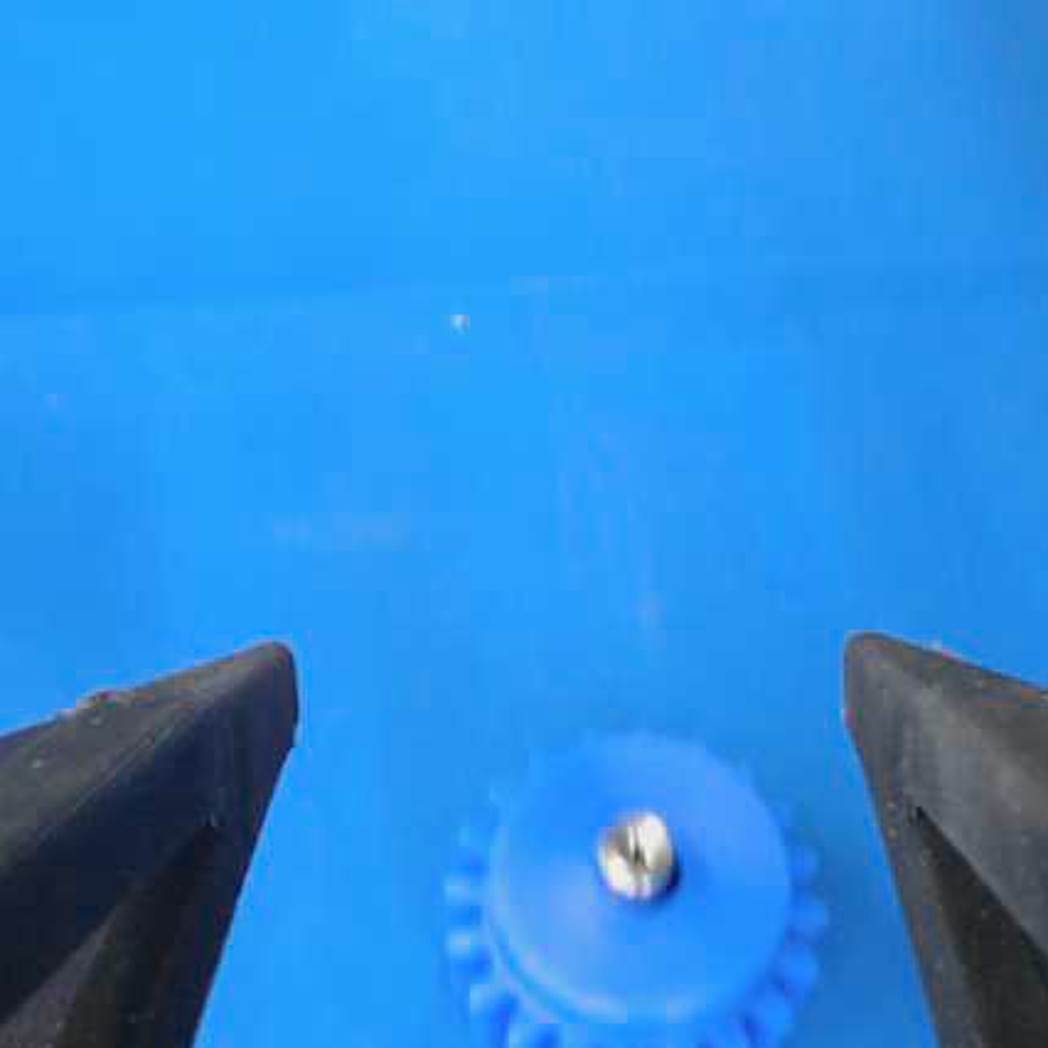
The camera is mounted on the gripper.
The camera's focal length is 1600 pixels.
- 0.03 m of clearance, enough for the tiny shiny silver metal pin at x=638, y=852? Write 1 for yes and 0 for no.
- 1
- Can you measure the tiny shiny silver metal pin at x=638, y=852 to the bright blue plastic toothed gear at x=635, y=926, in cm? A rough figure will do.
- From the tiny shiny silver metal pin at x=638, y=852 to the bright blue plastic toothed gear at x=635, y=926 it is 1 cm.
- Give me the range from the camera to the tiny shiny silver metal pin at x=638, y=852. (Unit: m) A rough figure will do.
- Looking through the camera, the tiny shiny silver metal pin at x=638, y=852 is about 0.25 m away.
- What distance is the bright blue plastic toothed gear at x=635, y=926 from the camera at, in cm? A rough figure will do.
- From where the picture was taken, the bright blue plastic toothed gear at x=635, y=926 is about 25 cm away.
